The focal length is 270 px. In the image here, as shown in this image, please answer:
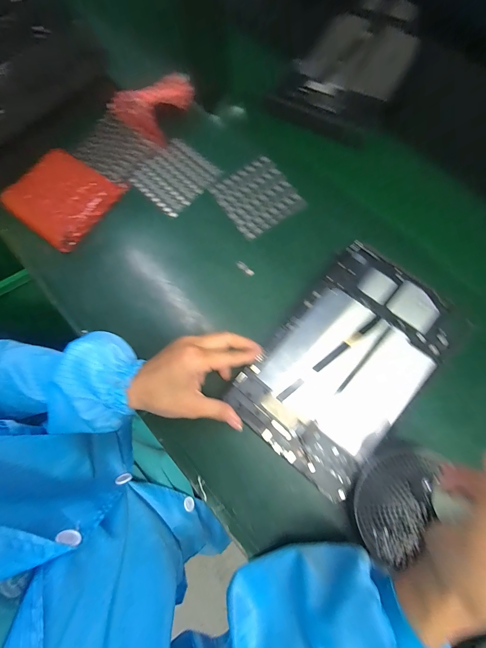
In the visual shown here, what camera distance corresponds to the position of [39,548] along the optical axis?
0.582 ft

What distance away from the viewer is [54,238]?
0.363m

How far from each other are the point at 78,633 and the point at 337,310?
35.2 cm

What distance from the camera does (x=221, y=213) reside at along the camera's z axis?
0.381 meters

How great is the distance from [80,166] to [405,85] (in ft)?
1.513

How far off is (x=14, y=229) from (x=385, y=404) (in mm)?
551

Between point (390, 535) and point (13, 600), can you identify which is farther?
point (390, 535)

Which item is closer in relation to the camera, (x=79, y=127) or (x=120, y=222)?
(x=120, y=222)

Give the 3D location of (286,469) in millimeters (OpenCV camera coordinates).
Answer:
(48, 165, 296)

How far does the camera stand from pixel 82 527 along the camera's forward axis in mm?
230

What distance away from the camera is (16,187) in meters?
0.381

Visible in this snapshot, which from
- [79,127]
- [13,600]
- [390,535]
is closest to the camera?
[13,600]

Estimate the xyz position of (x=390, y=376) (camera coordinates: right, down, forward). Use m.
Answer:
(0.152, 0.057, 0.290)

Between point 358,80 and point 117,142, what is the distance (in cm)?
35.8

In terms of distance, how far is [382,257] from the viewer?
330mm

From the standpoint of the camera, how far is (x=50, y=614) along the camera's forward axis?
6.51 inches

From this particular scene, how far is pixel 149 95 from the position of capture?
397 millimetres

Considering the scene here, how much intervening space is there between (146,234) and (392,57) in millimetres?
401

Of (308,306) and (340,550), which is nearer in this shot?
(340,550)

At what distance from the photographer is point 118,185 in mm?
398

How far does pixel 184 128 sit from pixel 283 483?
49.4 centimetres

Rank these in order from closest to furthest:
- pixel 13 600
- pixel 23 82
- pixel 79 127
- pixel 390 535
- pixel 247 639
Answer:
pixel 13 600, pixel 247 639, pixel 390 535, pixel 23 82, pixel 79 127

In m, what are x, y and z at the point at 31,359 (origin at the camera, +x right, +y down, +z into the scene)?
(-0.223, 0.039, 0.271)
